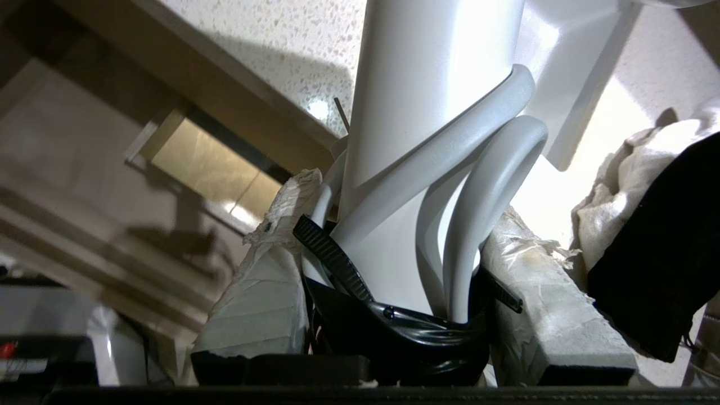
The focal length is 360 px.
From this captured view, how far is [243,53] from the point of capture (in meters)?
0.27

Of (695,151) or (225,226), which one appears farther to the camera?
(225,226)

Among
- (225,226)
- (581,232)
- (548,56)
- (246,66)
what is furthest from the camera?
(225,226)

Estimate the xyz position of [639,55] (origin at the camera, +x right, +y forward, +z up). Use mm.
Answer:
(358, 456, 193)

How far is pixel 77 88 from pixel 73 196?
208 mm

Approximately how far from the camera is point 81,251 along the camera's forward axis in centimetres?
66.1

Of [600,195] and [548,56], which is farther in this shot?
[548,56]

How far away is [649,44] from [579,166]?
22.0 cm

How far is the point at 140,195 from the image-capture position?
0.73m

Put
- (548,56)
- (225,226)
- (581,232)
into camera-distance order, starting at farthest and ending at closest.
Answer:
(225,226), (548,56), (581,232)

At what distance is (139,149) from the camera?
2.265 feet

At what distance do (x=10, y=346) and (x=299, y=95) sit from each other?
773mm

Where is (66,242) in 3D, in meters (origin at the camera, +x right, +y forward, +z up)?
(-0.546, 0.659, -0.068)

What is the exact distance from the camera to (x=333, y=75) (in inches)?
11.86

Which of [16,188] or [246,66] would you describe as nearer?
[246,66]

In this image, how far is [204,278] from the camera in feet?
2.51

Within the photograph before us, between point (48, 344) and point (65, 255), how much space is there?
0.611 ft

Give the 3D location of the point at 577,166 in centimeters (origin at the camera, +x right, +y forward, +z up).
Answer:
(24.5, 40.4, 4.4)

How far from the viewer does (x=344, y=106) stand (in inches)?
12.01

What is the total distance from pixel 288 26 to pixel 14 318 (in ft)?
2.53

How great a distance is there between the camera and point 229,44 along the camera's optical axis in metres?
0.27

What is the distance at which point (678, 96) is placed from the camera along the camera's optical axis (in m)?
0.48

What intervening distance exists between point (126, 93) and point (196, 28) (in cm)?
57.4
